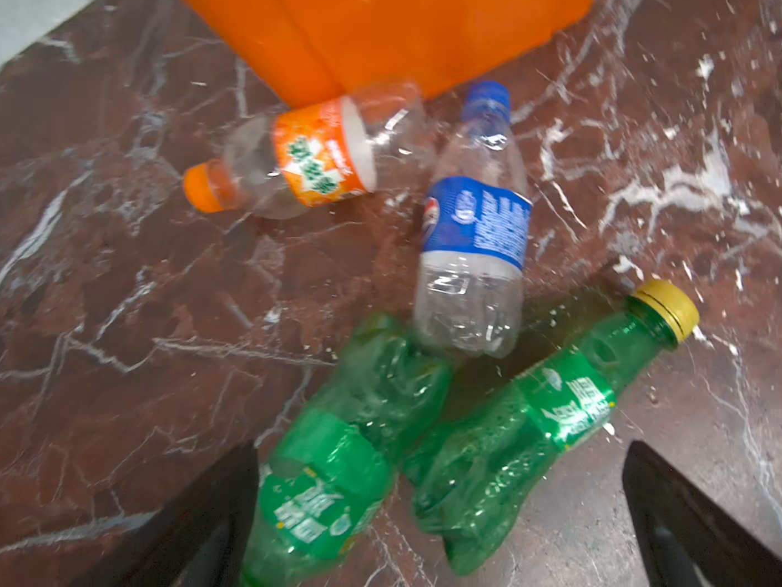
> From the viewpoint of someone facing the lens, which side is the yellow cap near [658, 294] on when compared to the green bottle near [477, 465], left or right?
left
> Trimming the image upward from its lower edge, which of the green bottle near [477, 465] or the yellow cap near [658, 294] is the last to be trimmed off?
the yellow cap
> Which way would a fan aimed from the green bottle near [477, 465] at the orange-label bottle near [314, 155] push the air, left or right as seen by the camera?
left
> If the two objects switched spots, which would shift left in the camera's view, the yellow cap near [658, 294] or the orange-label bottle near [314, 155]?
the yellow cap
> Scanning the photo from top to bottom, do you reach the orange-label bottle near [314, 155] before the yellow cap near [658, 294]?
yes
